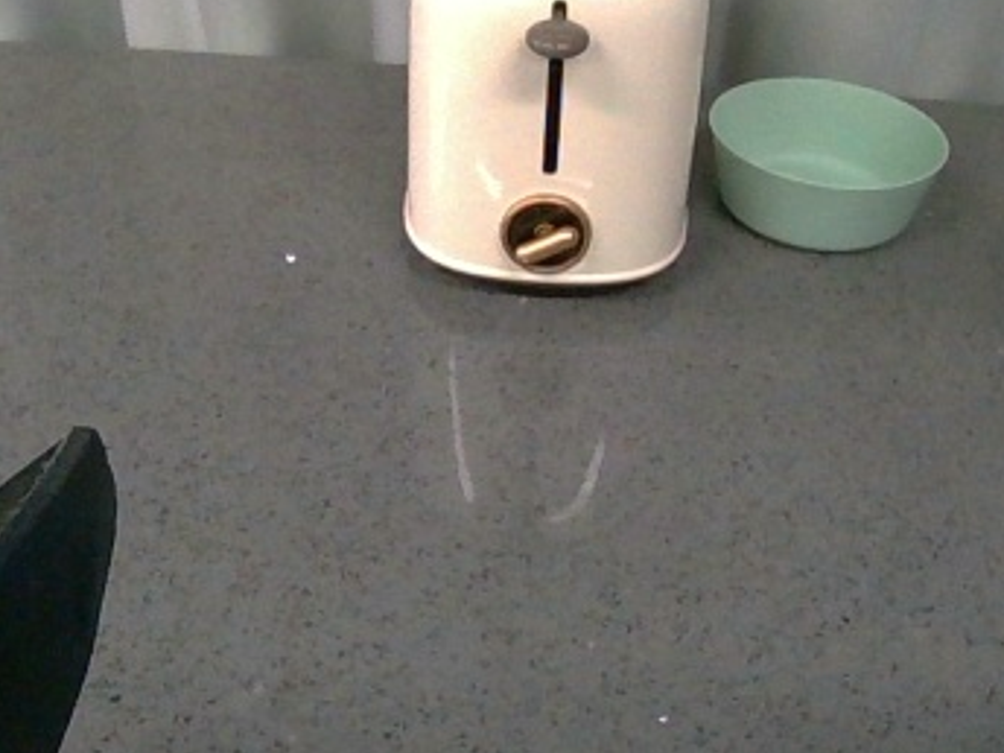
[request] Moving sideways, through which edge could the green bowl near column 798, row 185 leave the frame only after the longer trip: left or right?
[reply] Left.
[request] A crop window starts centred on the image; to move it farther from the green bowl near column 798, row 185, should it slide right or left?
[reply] Left.
